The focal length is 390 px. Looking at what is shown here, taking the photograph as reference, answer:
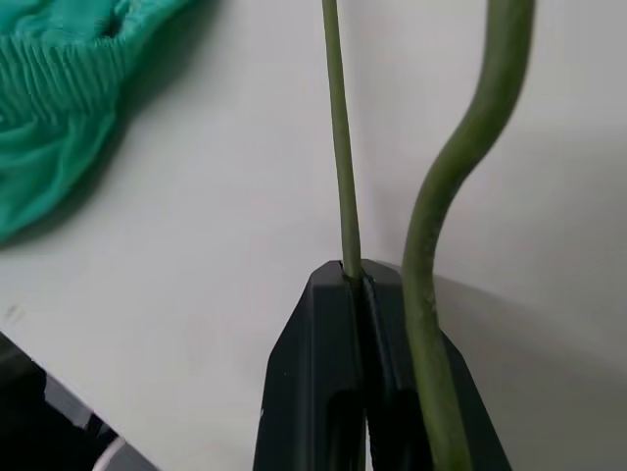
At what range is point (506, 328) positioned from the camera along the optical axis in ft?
0.286

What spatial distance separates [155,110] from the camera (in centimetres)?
13.7

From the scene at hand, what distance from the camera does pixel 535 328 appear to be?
0.086 meters

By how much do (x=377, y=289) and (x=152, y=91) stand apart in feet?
0.368

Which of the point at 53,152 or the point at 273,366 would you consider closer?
the point at 273,366

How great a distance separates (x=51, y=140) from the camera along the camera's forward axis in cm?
14.6

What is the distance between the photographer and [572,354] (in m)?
0.085

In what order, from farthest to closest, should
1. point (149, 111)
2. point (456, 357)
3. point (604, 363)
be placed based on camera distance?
point (149, 111), point (604, 363), point (456, 357)

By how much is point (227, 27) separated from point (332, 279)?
96 millimetres

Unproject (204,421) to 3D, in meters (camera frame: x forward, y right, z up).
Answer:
(0.123, -0.034, -0.059)

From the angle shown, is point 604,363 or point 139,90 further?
point 139,90

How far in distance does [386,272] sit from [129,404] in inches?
4.34

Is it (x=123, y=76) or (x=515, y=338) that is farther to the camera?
(x=123, y=76)

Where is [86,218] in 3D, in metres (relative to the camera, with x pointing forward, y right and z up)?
(0.147, -0.086, 0.007)

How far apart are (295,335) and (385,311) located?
0.016m

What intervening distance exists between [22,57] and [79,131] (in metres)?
0.029

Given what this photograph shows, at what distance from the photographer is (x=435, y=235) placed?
5.6cm

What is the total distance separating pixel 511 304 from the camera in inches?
3.43

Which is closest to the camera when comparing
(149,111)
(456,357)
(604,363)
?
(456,357)

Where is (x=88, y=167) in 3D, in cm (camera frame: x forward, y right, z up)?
(14.6, -8.5, 2.6)

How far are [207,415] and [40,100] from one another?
126 mm

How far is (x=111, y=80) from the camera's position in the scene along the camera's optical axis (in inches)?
5.42

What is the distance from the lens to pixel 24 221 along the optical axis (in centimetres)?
15.0
